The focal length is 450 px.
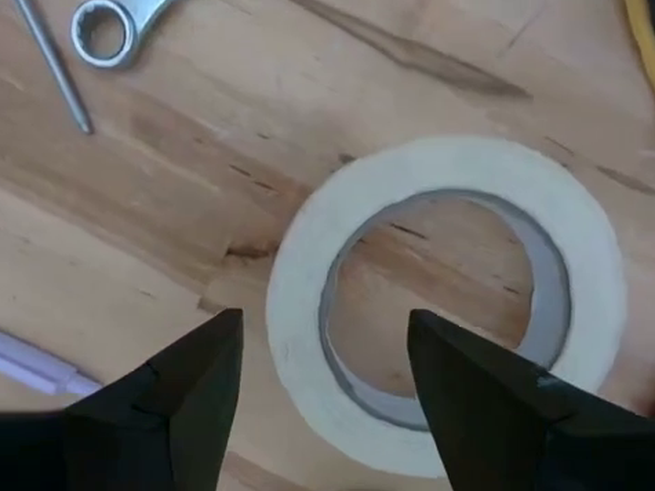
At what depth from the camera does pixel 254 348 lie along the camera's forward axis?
0.17 meters

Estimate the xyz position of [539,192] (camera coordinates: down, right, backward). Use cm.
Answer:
(-1.7, 6.7, -14.7)

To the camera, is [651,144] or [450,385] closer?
[450,385]

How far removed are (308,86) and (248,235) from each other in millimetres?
55

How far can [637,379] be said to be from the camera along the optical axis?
0.587ft

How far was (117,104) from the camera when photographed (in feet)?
0.48

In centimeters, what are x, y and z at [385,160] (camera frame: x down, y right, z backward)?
(-2.6, 1.8, -14.1)

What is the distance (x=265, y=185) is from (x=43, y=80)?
0.08 meters

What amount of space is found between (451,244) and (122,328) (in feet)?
0.41

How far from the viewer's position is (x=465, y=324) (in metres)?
0.17

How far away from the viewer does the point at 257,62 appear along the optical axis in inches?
5.83

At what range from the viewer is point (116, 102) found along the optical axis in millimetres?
147

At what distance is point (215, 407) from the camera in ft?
0.25

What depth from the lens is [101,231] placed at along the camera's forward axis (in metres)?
0.15

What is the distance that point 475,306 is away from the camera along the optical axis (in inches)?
6.62

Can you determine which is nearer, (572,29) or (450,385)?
(450,385)

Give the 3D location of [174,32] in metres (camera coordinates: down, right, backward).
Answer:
(-0.071, -0.051, -0.144)

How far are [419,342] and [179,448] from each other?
5.6cm

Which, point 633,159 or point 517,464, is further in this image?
point 633,159

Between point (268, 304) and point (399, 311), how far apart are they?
0.05m

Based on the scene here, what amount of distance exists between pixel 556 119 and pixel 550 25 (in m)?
0.03
